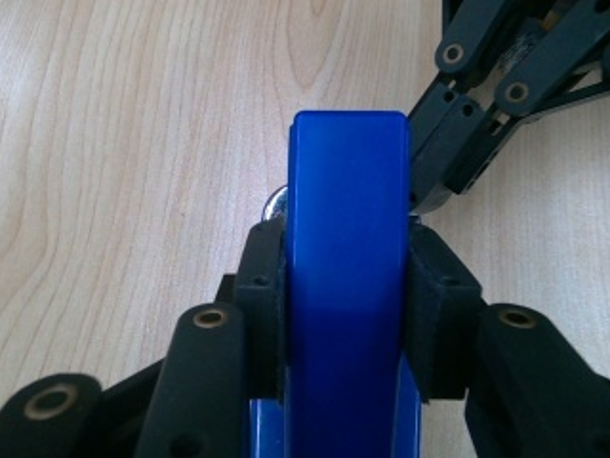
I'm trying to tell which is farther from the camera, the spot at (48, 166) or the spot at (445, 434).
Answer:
the spot at (48, 166)
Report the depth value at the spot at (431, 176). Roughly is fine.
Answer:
12 cm
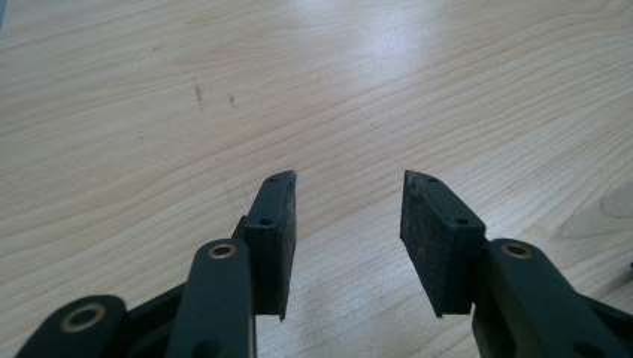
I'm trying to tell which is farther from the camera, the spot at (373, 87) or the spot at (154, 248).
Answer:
the spot at (373, 87)
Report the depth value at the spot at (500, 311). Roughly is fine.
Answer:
6 cm
